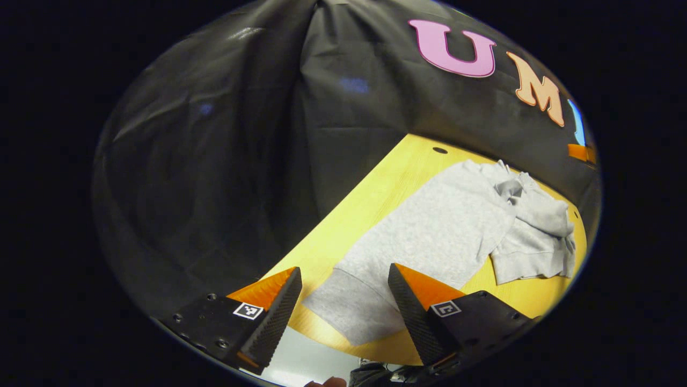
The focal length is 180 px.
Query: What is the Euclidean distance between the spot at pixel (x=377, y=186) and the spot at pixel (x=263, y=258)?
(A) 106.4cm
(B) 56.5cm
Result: (B)
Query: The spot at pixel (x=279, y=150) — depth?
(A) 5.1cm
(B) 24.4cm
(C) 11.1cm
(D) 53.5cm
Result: (D)
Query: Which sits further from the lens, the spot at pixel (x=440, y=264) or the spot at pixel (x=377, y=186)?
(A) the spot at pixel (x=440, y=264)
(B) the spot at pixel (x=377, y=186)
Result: (B)
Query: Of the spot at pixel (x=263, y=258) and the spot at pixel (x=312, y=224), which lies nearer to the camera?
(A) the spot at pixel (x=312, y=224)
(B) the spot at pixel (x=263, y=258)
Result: (B)
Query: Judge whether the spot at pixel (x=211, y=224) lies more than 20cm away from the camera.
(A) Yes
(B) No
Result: (A)
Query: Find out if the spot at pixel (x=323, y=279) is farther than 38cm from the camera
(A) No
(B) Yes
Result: (A)
